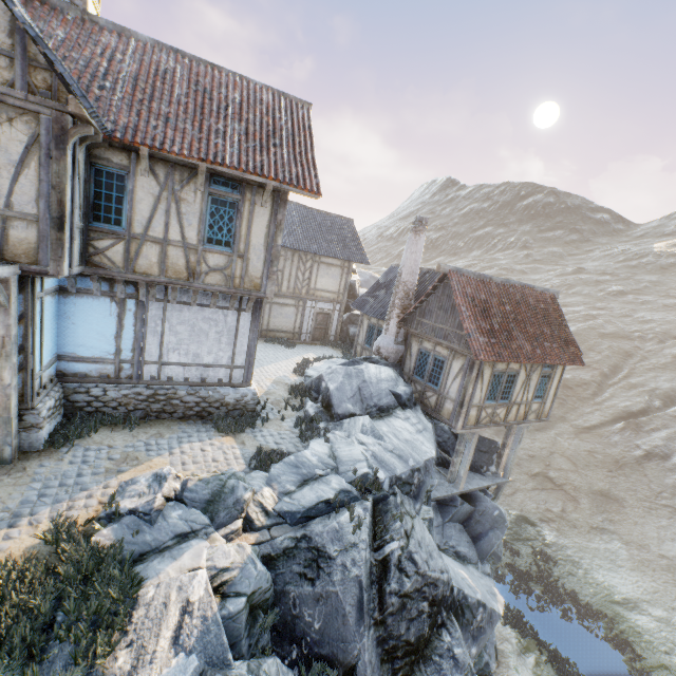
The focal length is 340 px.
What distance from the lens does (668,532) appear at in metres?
22.2

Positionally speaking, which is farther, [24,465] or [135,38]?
[135,38]

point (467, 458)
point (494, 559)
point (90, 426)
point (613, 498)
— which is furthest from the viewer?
point (613, 498)

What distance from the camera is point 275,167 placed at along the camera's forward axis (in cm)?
888

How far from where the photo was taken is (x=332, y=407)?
1169 cm

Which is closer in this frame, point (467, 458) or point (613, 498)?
point (467, 458)

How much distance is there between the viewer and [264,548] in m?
6.22

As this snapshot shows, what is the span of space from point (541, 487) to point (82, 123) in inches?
1268

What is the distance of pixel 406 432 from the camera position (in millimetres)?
11734

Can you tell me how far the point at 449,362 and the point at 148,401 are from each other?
10660 mm

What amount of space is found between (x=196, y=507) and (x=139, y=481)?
4.58 feet

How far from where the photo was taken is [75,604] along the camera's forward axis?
436 centimetres

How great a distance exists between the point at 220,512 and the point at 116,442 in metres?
3.90

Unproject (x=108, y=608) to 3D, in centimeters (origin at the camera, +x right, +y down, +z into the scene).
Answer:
(-300, 354, 441)

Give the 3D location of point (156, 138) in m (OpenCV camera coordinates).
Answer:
(-4.05, -4.45, 7.56)

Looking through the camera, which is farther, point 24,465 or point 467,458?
point 467,458

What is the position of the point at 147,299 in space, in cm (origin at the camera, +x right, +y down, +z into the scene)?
(-511, -103, 905)

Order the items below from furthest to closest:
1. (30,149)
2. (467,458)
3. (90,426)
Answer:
(467,458) → (90,426) → (30,149)

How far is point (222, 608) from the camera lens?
4.87 meters

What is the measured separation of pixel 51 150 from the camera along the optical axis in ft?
20.6

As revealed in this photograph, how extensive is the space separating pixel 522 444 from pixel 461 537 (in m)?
19.6

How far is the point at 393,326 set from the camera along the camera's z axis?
1591 centimetres

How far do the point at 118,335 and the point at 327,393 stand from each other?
6712mm
